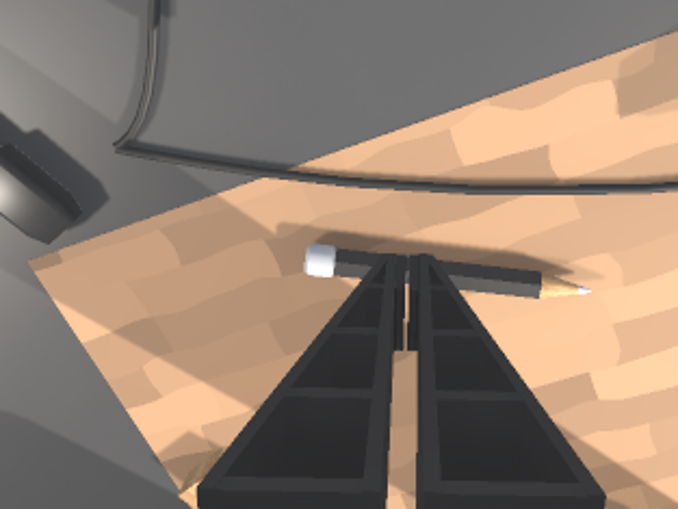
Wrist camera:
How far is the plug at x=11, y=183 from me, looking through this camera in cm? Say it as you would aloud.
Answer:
Twenty-two centimetres
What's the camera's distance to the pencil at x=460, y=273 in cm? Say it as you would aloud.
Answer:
Twenty-two centimetres
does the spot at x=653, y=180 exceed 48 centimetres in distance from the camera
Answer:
No
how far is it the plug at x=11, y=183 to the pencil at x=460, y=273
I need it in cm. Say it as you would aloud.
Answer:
Thirteen centimetres
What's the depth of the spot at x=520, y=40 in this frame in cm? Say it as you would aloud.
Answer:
Twenty centimetres
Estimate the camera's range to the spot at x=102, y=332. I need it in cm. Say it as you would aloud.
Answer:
Twenty-six centimetres
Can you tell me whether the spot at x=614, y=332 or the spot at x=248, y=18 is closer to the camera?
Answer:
The spot at x=248, y=18
